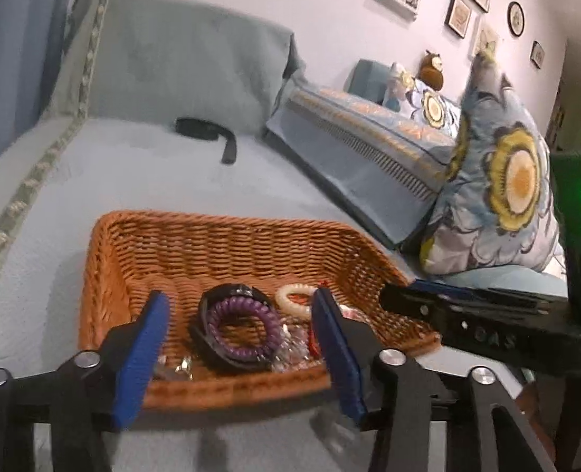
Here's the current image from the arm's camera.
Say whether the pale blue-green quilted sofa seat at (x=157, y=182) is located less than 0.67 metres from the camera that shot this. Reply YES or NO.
YES.
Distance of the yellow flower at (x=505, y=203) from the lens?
About 0.45 metres.
